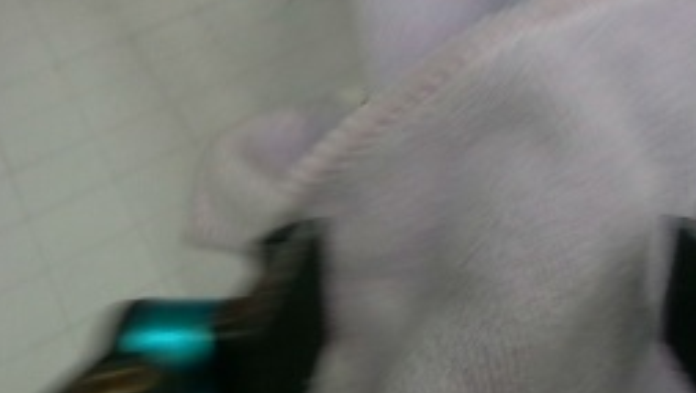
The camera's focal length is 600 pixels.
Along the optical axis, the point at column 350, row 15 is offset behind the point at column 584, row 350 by 11.6 cm.
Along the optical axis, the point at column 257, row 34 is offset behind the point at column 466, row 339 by 11.6 cm.
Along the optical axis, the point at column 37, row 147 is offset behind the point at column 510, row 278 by 9.3 cm.
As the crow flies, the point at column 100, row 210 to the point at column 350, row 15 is 10.3 cm.
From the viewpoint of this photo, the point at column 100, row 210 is 17.3 cm away.
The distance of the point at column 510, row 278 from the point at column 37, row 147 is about 15.2 cm.
